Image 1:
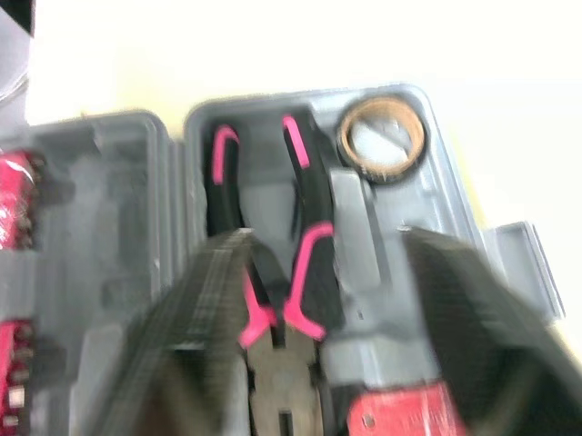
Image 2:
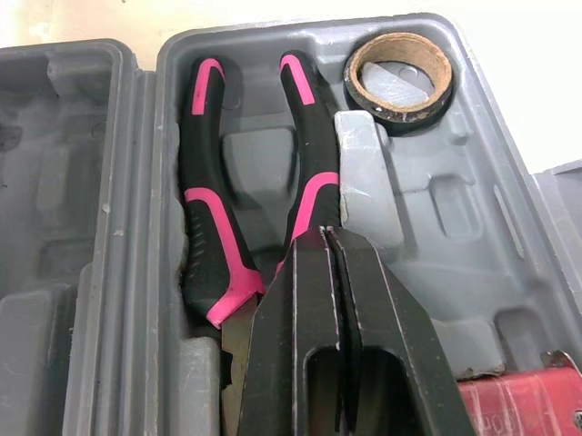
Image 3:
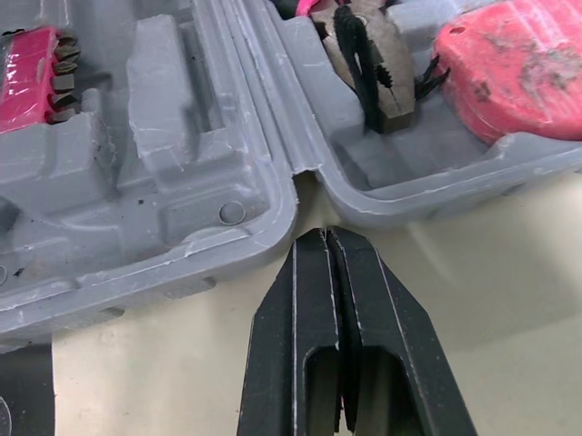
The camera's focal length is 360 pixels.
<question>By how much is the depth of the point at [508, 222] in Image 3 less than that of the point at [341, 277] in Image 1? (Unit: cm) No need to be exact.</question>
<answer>4</answer>
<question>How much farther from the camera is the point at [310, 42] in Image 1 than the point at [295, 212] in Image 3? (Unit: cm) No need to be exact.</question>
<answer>11</answer>
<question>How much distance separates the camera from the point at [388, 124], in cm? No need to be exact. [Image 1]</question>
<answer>16</answer>
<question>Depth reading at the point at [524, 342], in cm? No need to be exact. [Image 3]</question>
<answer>9</answer>
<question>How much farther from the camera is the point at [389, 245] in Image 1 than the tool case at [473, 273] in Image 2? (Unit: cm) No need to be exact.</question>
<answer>4</answer>
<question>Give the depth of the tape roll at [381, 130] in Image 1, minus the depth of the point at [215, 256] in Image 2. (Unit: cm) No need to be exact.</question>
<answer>6</answer>
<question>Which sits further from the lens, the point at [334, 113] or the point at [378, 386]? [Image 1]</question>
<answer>point at [334, 113]</answer>
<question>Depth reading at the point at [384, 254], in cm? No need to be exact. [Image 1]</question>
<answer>14</answer>
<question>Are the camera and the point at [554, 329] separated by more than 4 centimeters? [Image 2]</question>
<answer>Yes.</answer>
